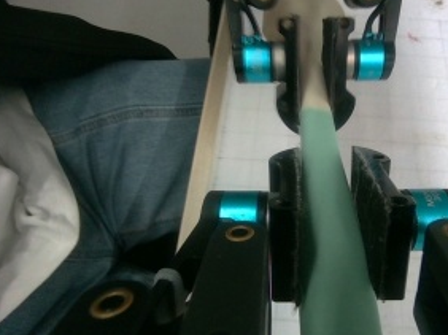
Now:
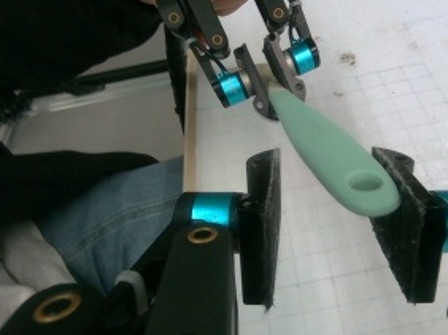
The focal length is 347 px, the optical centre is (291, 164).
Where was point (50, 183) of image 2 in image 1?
[48, 52]
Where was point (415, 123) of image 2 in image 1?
out of view
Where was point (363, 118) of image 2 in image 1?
[436, 76]
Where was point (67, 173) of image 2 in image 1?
[70, 46]
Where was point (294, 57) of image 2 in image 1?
moved
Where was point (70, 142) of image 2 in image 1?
[76, 4]
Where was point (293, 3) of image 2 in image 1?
moved
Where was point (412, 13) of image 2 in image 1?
out of view
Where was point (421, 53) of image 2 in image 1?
out of view
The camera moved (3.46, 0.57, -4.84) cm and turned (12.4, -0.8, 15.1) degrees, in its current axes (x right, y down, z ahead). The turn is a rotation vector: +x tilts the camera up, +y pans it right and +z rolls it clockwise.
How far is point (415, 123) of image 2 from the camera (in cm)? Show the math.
In image 1: out of view, so can't triangulate
Estimated depth ≈ 31.3 cm
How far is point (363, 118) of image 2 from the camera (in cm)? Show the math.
In image 1: (436, 76)
Lens distortion: small
Without the rotation = (436, 76) rotated by (-12.4, 0.8, -15.1) degrees = (418, 118)
Parallax in x = 418 − 363 = 55 px
Pixels from centre = 418 − 291 = 127 px
Depth = (focal length × move right − pixels from centre × move ahead) ÷ parallax = (347 × 3.46 − 127 × (-4.84)) ÷ 55 = (1200.62 − (-614.68)) ÷ 55 = 1815.3 ÷ 55 = 33.0 cm
